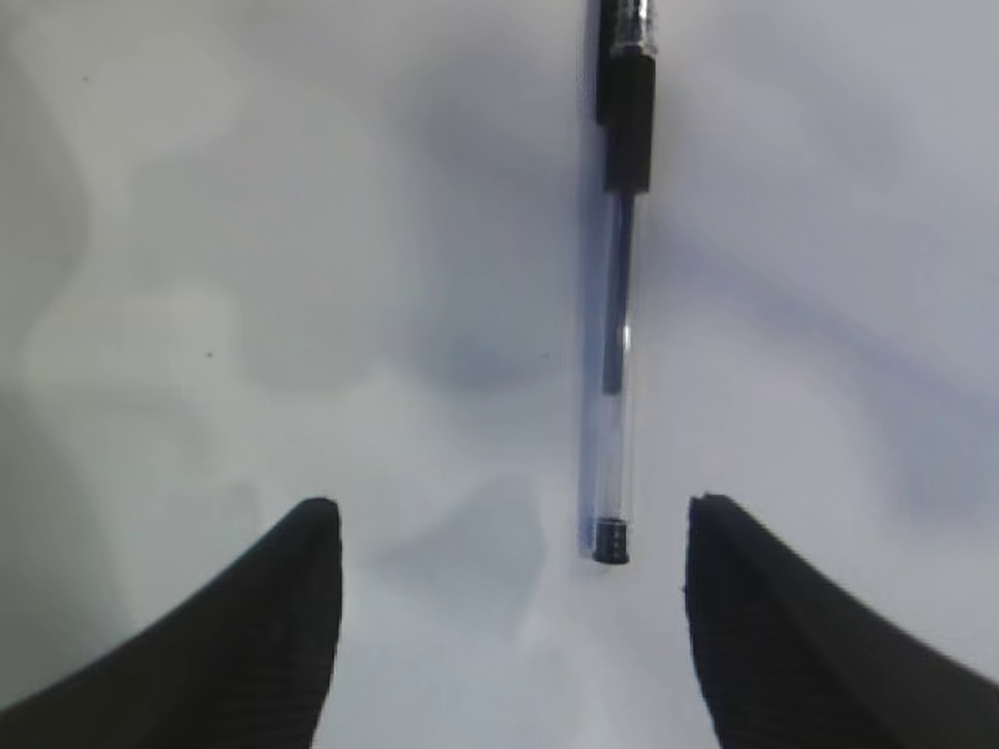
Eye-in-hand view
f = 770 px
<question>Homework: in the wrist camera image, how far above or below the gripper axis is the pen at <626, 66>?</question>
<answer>Up 0.070 meters</answer>
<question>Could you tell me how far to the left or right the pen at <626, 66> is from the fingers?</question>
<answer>Right 0.026 meters</answer>
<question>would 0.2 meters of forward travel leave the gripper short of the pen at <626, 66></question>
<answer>No</answer>
